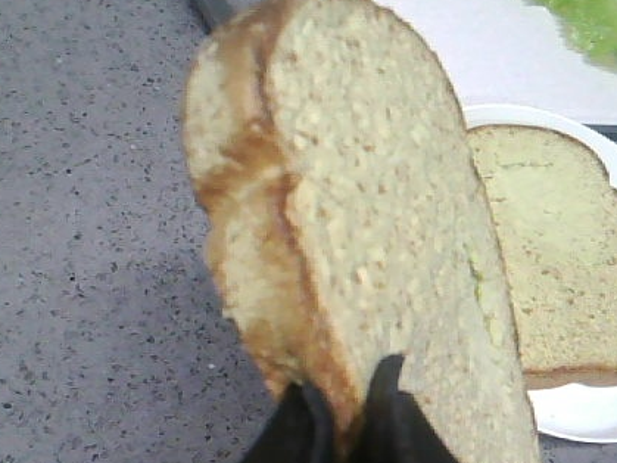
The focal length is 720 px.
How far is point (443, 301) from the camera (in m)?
0.154
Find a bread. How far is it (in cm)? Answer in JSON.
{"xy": [595, 319], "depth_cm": 31.9}
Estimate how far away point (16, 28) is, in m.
0.345
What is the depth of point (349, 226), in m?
0.126
